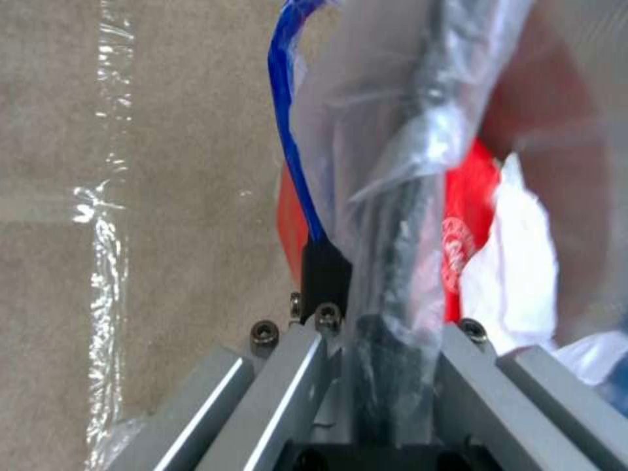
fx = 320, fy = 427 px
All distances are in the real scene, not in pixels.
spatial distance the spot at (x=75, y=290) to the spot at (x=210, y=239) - 17.6 cm
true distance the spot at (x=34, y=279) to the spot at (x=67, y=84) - 19.5 cm
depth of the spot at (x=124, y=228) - 43.3 cm
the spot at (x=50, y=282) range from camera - 40.6 cm
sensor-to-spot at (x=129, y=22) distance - 44.5 cm
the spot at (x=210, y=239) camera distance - 46.2 cm
